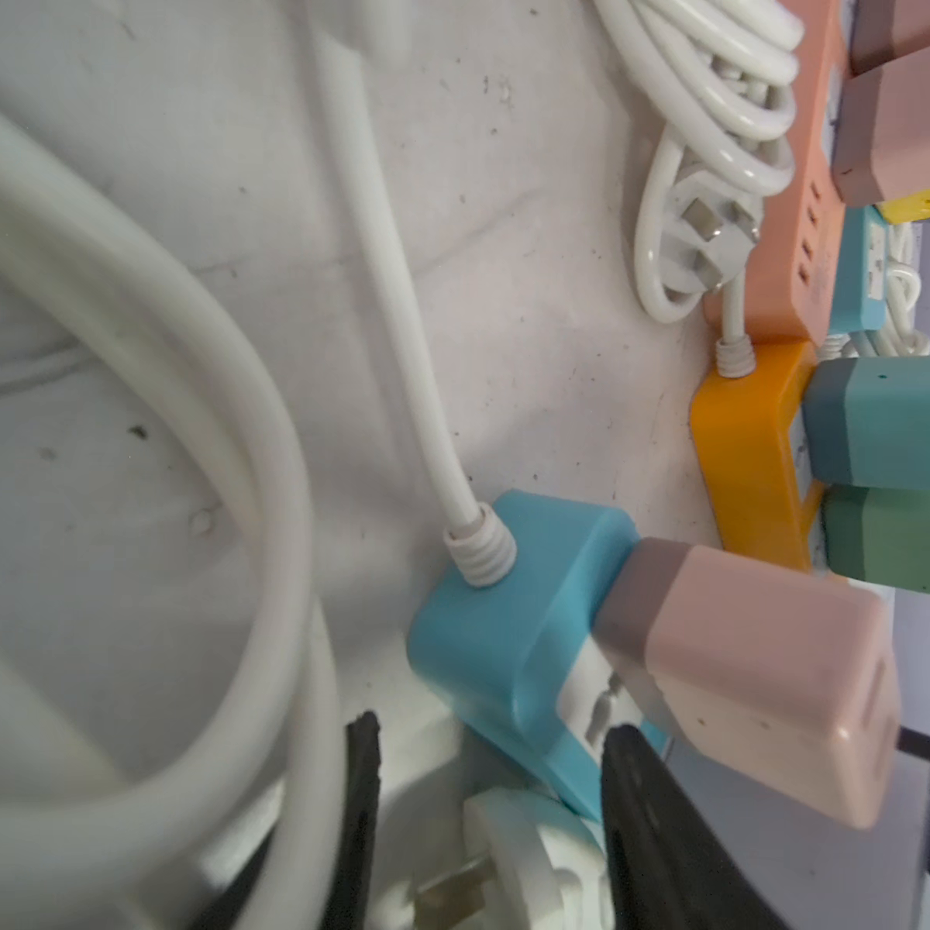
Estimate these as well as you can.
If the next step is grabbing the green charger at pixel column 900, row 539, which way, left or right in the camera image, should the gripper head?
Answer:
right
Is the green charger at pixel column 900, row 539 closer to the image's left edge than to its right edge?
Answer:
no
